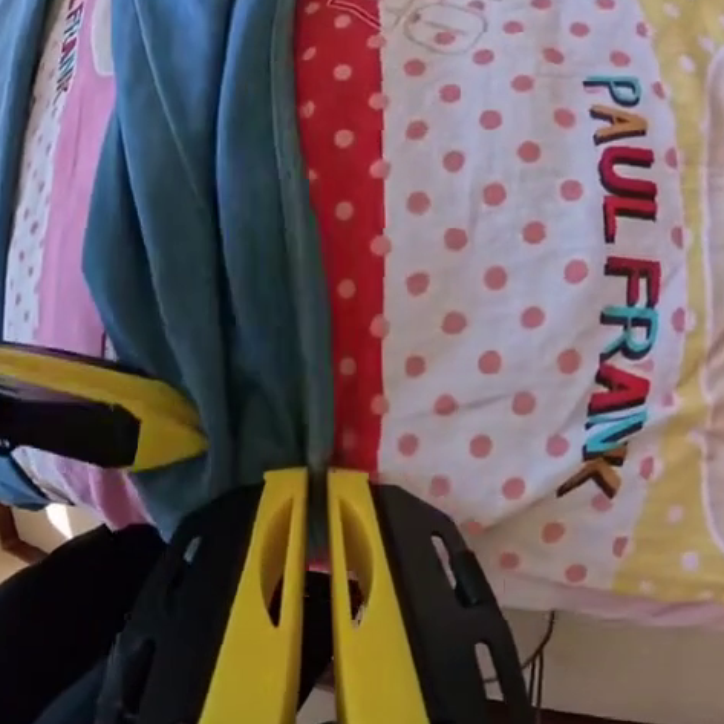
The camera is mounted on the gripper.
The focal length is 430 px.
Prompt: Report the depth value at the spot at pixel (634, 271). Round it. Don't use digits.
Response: twelve centimetres

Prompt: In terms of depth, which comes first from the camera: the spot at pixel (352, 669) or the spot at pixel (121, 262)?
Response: the spot at pixel (352, 669)

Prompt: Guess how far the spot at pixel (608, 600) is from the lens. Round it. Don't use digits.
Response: twelve centimetres

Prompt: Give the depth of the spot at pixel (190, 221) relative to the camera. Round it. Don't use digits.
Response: fourteen centimetres

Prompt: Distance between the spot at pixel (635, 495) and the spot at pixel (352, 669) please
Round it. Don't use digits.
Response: eleven centimetres

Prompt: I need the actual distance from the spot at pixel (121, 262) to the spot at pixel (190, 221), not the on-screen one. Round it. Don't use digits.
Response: three centimetres

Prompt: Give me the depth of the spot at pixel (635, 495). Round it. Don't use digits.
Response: twelve centimetres

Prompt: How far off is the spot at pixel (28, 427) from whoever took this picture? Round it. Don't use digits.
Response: eleven centimetres

